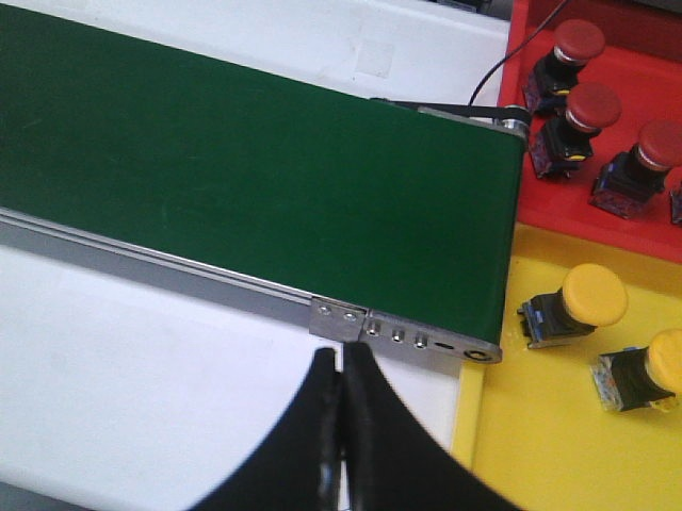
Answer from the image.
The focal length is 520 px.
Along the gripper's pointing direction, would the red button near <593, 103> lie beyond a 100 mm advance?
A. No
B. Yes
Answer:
B
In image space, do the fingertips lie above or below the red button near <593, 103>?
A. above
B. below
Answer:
B
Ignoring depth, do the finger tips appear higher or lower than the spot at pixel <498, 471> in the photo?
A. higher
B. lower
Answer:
A
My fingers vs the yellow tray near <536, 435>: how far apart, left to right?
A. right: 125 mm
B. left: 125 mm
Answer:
A
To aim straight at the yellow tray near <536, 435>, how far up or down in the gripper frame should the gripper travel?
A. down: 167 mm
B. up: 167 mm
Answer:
A
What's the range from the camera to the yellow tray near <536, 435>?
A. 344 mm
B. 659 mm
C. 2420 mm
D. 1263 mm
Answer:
A
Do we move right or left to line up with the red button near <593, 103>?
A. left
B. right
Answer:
B
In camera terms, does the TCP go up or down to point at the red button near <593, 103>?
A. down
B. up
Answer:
B
